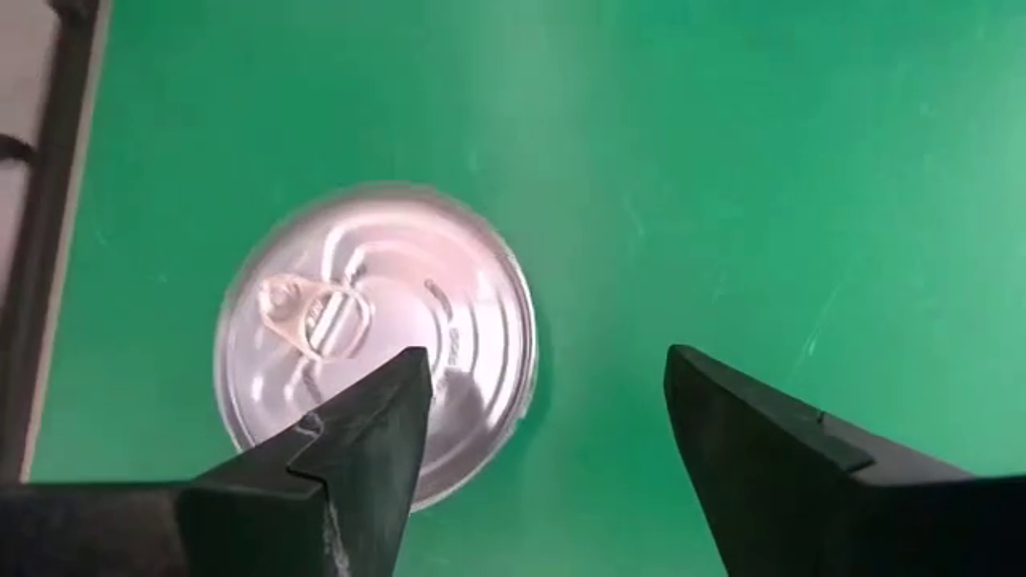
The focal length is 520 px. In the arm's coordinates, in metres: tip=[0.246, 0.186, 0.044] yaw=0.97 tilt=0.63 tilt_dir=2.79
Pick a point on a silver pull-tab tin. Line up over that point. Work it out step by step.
Silver pull-tab tin: pixel (377, 340)
Where the gripper would land: (577, 388)
Offset right in the image ≈ -0.052 m
Offset up in the image ≈ 0.012 m
Image right, in the arm's axes = (cos(yaw), sin(yaw)) = (cos(0.97), sin(0.97)) = (0.565, 0.825)
Image up, in the arm's axes = (-sin(yaw), cos(yaw)) = (-0.825, 0.565)
Move = offset right × image right + offset up × image up = -0.052 × (0.565, 0.825) + 0.012 × (-0.825, 0.565) = (-0.039, -0.036) m
Goal = tip + move = (0.246, 0.186) + (-0.039, -0.036) = (0.207, 0.150) m
Distance to move = √((-0.039)² + (-0.036)²) = 0.053 m
Lined up to begin with (within 0.02 m)? 0.053 ≥ 0.02, so no
